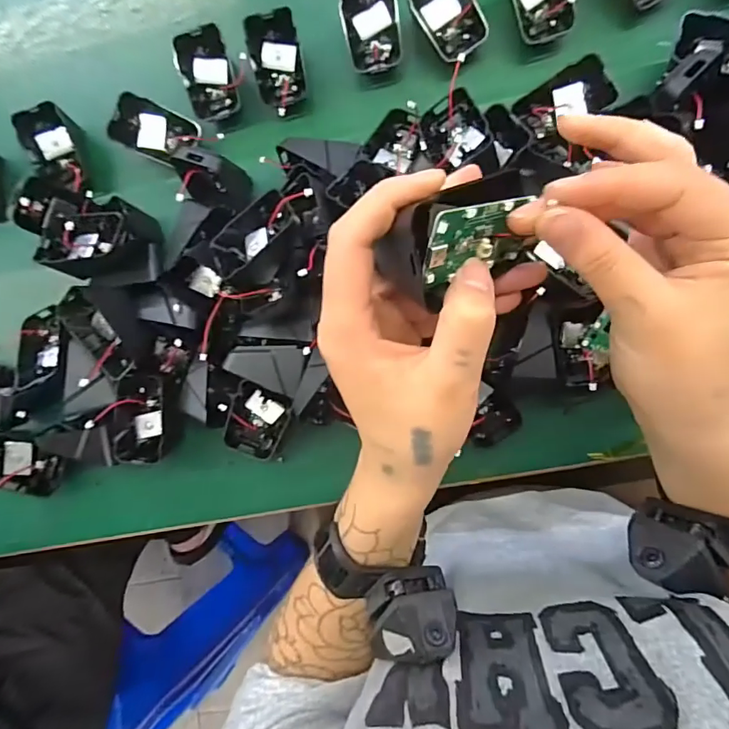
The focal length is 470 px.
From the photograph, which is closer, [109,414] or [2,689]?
[109,414]

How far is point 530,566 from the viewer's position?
1.071 feet

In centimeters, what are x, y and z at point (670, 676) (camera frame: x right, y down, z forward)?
(12.9, 13.0, 20.5)

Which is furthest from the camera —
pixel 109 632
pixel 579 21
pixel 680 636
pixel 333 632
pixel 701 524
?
pixel 109 632

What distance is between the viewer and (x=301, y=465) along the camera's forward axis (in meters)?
0.408

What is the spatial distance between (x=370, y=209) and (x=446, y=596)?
0.194 meters

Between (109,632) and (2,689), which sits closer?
(2,689)

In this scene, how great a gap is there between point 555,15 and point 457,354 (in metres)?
0.351

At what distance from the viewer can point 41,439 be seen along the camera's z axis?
0.402 meters

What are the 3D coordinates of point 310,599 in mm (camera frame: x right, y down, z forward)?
(-32, 139, 292)

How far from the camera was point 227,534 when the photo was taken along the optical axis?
96.8 cm

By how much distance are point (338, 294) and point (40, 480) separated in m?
0.380

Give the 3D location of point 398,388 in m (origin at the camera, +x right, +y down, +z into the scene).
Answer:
(0.014, 0.009, 0.195)

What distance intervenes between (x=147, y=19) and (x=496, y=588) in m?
0.552

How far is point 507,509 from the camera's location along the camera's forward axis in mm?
434

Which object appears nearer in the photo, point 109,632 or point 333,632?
point 333,632

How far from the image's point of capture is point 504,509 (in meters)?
0.434

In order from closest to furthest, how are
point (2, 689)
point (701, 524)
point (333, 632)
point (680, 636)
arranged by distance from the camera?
point (680, 636) < point (701, 524) < point (333, 632) < point (2, 689)

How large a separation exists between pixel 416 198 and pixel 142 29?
422 millimetres

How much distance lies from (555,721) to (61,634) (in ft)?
1.647

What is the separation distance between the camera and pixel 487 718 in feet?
0.688

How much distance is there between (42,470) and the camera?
1.380 ft

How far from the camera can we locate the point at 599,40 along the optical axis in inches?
14.56
